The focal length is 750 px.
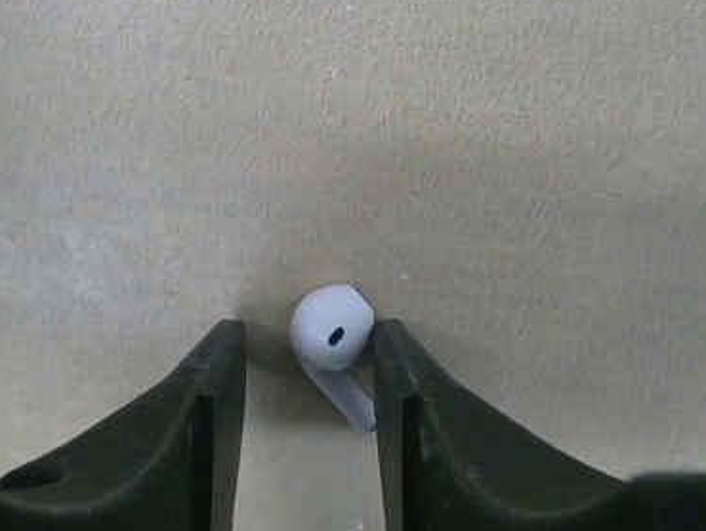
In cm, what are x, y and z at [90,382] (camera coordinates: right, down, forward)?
(-5.4, 2.4, 15.2)

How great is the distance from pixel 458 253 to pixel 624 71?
43 millimetres

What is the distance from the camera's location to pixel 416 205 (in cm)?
14.0

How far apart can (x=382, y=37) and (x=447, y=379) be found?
2.33 inches

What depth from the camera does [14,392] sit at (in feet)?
0.502

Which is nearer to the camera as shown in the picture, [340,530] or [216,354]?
[216,354]

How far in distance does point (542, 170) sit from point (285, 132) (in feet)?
0.155

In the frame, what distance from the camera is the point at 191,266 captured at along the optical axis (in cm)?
14.3

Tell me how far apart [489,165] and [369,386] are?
0.051 m

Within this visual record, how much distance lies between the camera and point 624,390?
0.154 metres

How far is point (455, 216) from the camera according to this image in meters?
0.141

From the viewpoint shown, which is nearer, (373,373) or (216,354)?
(216,354)

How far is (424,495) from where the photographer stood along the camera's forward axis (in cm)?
7.5

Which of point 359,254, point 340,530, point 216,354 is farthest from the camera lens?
point 340,530

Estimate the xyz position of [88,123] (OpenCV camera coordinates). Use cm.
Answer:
(-4.8, -2.6, 13.3)

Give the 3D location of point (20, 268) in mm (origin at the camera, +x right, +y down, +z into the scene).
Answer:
(-65, 1, 143)

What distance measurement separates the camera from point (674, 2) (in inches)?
5.03

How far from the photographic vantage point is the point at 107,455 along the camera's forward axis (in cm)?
8.1

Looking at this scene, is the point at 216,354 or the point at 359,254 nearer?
the point at 216,354

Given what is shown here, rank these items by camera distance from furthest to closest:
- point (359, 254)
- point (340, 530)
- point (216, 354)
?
1. point (340, 530)
2. point (359, 254)
3. point (216, 354)

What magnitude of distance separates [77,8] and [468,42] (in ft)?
0.222

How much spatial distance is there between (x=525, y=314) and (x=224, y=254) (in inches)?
2.34

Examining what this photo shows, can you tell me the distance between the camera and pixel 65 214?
13.9 cm
